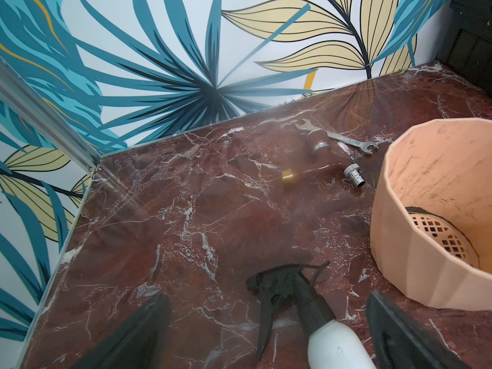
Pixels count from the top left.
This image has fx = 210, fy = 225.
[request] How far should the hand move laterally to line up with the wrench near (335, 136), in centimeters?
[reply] Right 12.1 cm.
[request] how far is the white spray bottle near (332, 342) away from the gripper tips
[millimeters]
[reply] 114 mm.
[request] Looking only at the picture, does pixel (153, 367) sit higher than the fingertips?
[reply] No.
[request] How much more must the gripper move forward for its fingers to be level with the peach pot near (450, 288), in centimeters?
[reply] 3.1 cm.
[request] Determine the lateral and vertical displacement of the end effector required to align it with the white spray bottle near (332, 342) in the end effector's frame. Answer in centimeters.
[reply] Right 5.3 cm / down 9.5 cm.
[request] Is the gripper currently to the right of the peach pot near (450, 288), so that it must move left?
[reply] No.
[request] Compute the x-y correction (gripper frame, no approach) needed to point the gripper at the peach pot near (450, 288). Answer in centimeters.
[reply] Right 12.3 cm / down 3.3 cm.
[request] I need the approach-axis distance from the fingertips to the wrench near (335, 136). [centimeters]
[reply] 29.7 cm.
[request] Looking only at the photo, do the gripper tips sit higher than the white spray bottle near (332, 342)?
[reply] Yes.
